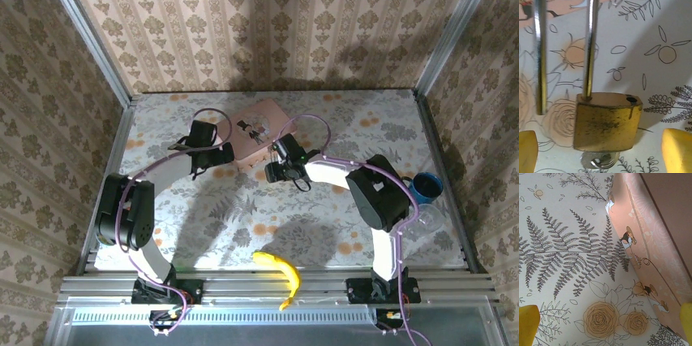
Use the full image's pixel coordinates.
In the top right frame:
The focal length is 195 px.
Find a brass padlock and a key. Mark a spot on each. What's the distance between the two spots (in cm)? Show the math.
Brass padlock: at (607, 121), depth ≈ 8.4 cm
Key: at (598, 160), depth ≈ 10.2 cm
Offset in the image plane ≈ 2.6 cm
Depth offset = 10.2 - 8.4 = 1.8 cm
Straight-line distance = sqrt(offset in the image plane^2 + depth offset^2) = sqrt(2.6^2 + 1.8^2) = 3.2 cm
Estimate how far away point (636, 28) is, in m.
0.11
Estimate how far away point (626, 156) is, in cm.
10.1
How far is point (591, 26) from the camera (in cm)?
7.2
